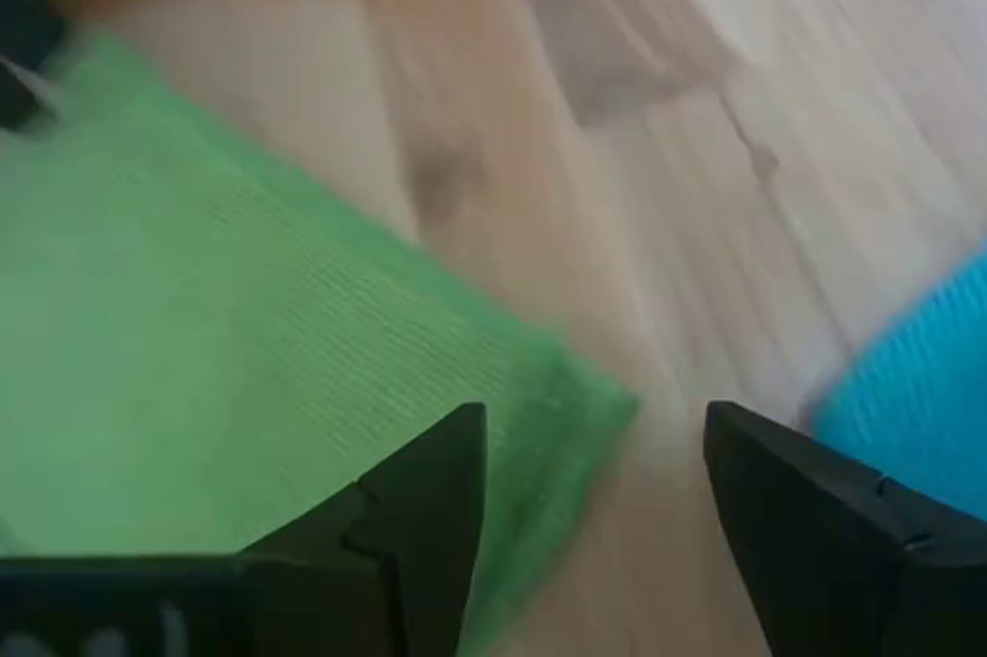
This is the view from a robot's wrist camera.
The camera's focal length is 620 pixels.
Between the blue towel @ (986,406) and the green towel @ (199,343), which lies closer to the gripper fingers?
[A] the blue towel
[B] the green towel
[A] the blue towel

